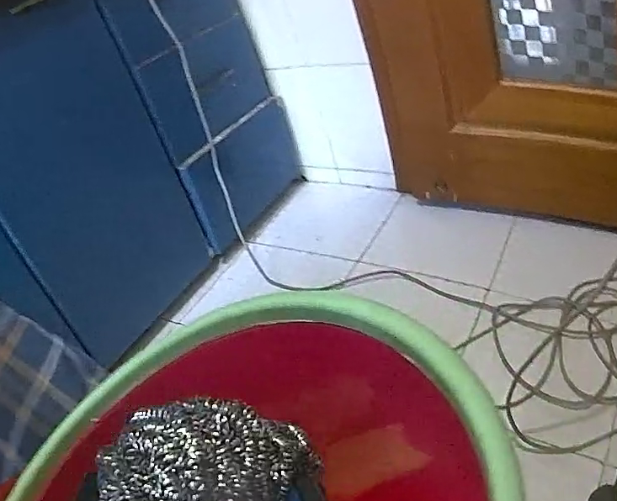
I need to know which of the point at 214,104 and the point at 591,358 is farther from the camera.
The point at 214,104 sits farther back.
I need to know which of the point at 163,266 and the point at 0,180 is farther from the camera.
The point at 163,266 sits farther back.
I need to know which of the point at 134,387 and the point at 559,260 is farther from the camera.
The point at 559,260 sits farther back.
Give the depth of the point at 96,319 relative to the camera. [centimeters]
Depth: 93.9 cm.
If you stretched a string from the point at 214,104 straight to the point at 134,387, how long would it be (centimeters)?
Close to 97.5 cm.
Measure how far the point at 559,260 and the point at 163,266 are from each other. [centimeters]
About 84.8 cm.
Distance from the point at 96,319 to the point at 591,358 (centimeters)?
Straight line: 93.2 cm.
